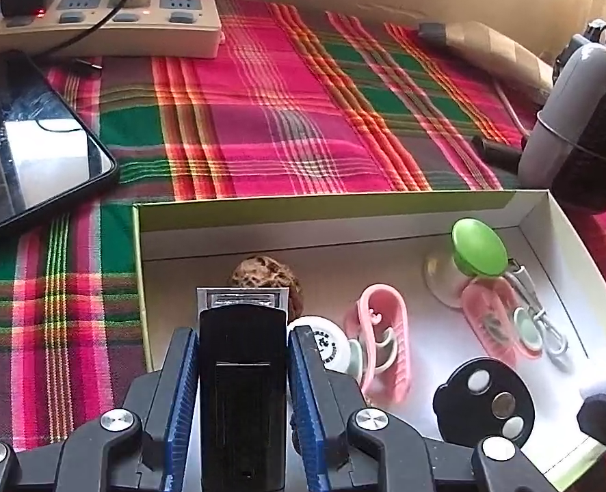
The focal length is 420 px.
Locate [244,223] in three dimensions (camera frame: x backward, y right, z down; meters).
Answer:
(-0.167, -0.023, -0.009)

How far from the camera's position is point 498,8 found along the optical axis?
0.50 m

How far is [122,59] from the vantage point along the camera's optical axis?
25.7cm

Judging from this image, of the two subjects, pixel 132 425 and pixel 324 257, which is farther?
pixel 324 257

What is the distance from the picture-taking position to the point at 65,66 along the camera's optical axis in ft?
0.78

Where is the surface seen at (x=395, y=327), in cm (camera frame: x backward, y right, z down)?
(-16.5, 3.8, 3.3)

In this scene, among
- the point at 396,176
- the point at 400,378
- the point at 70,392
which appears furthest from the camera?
the point at 396,176

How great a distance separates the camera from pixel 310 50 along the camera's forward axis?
34.2 cm

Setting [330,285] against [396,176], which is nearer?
[330,285]

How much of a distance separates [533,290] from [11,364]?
24.9 cm

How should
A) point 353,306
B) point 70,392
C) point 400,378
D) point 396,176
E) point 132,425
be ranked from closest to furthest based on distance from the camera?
1. point 132,425
2. point 70,392
3. point 400,378
4. point 353,306
5. point 396,176

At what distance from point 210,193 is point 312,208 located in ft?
0.18

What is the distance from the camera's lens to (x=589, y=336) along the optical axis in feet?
0.69

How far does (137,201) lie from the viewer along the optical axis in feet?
0.60

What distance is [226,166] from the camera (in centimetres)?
21.6

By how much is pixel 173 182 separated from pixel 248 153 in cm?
4.9

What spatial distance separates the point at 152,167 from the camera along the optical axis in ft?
0.66

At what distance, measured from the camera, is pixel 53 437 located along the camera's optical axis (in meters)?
0.11

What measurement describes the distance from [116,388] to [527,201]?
0.24 m

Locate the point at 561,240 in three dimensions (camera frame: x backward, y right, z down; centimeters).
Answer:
(-22.9, 16.3, -0.2)

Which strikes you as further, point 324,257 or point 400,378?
point 324,257

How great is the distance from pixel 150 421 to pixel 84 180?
0.447ft

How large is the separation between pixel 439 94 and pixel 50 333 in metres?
0.36
